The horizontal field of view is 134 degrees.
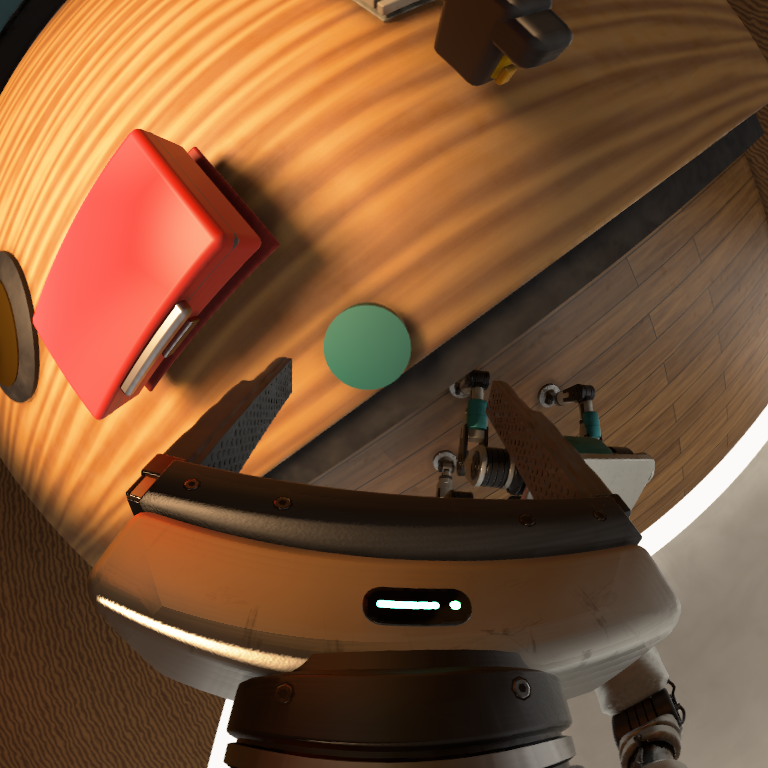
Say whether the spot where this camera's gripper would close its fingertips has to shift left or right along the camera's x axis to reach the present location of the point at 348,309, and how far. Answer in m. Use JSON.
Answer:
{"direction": "left", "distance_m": 0.044}

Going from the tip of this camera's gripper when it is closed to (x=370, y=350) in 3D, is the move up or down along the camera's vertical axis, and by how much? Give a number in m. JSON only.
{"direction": "up", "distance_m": 0.039}

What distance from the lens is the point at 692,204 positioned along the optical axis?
0.875 m

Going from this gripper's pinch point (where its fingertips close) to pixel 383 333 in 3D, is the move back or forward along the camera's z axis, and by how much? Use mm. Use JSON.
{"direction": "forward", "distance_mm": 155}

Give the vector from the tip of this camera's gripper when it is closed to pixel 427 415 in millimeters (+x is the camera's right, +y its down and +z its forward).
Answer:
(164, 121, 1056)

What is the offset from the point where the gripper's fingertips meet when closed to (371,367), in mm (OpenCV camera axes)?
(-19, -20, 170)

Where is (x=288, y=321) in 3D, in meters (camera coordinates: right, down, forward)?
(-0.117, -0.077, 0.387)

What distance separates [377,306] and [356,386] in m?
0.097

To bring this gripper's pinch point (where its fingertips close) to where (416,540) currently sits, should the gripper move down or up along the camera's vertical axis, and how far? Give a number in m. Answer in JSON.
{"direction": "down", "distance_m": 0.031}

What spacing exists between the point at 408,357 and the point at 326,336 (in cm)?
9.6

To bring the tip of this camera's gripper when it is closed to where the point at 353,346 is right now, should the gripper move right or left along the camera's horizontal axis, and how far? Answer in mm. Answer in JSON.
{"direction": "left", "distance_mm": 40}

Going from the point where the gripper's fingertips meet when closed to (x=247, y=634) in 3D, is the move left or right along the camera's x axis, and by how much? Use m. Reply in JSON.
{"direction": "left", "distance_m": 0.026}

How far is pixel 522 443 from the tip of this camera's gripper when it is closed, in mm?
90

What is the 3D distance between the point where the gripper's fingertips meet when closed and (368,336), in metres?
0.167

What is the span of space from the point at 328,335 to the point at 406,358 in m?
0.092

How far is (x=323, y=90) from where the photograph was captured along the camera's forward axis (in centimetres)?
27.9

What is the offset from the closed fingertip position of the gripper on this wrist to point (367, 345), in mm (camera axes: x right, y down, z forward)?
(-24, -45, 160)

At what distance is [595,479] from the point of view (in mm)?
105

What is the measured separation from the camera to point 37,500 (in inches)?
22.64

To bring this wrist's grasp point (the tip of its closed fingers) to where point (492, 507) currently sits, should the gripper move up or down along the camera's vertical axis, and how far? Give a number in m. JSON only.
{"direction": "down", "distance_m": 0.029}
